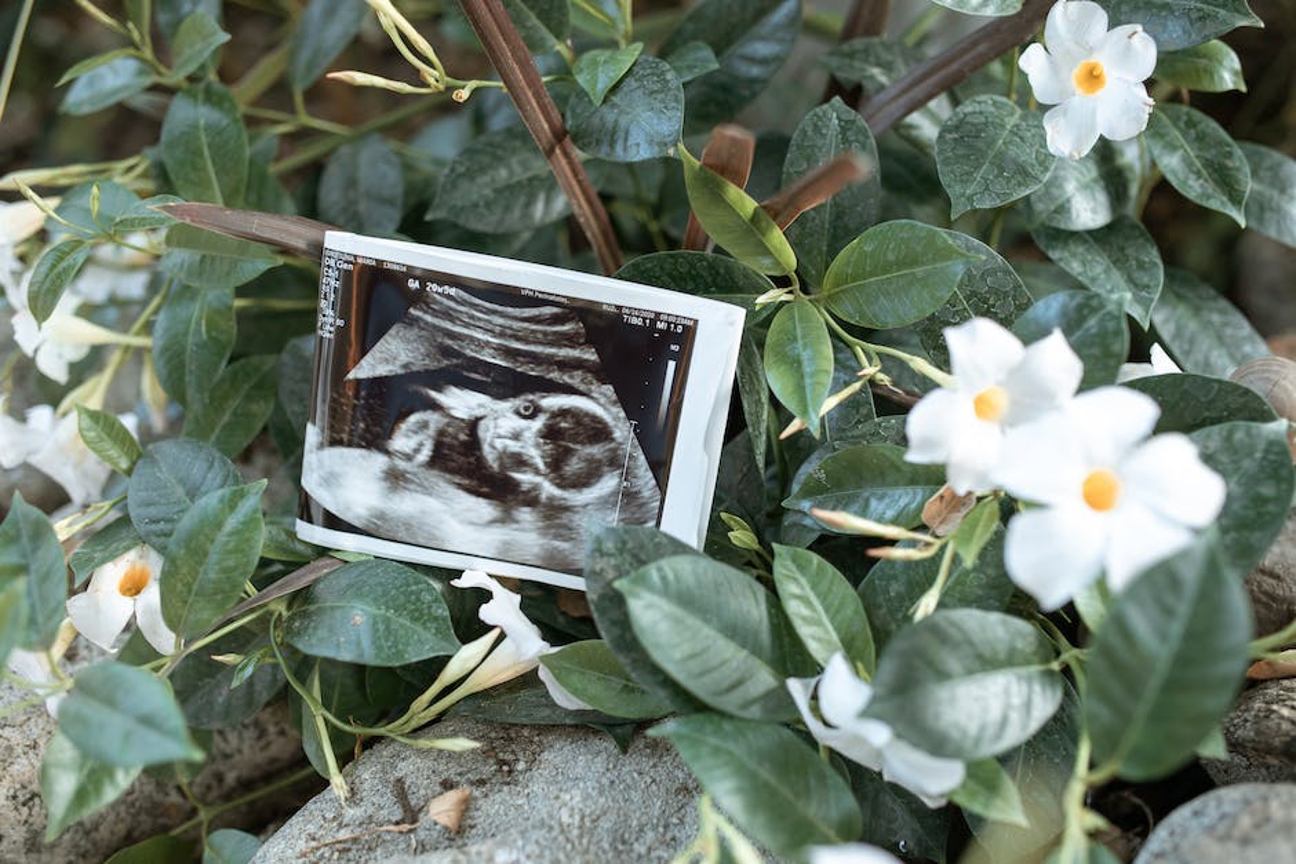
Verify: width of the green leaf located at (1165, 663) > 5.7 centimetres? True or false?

false

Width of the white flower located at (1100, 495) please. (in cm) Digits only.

5.0

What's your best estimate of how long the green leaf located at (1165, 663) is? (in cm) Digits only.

5.4

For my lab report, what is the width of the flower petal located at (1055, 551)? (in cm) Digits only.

2.4

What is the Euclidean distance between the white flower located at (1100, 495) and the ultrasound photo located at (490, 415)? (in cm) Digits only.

18.6

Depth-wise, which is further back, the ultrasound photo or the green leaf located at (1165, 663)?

ultrasound photo

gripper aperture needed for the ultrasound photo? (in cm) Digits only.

10.7

